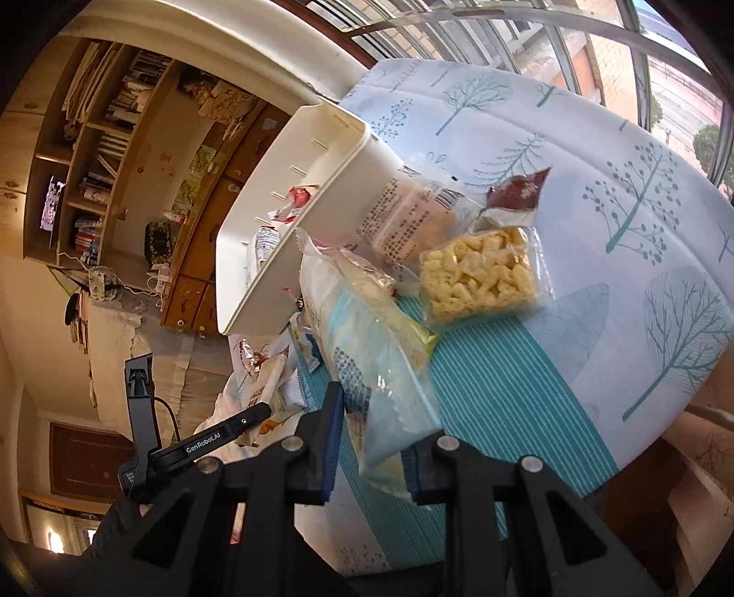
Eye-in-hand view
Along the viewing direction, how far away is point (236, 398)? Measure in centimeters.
70.2
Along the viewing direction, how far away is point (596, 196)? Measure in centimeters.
15.1
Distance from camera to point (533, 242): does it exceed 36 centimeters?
No.
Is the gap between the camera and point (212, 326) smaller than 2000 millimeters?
Yes.
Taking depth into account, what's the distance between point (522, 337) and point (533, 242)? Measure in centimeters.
6.9
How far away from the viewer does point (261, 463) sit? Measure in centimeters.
6.8
